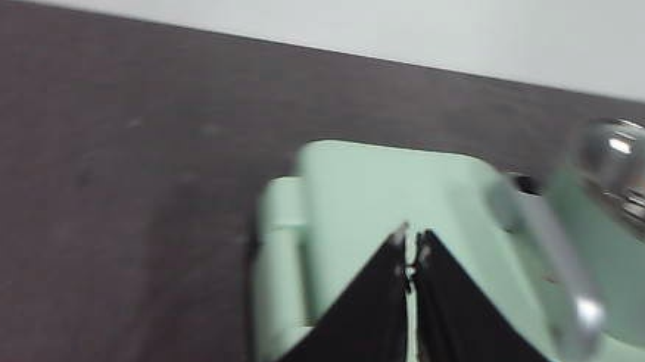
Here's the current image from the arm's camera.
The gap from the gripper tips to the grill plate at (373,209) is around 12.9 inches.
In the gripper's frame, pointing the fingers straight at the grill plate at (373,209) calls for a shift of 1.1 inches to the left and 6.2 inches down.
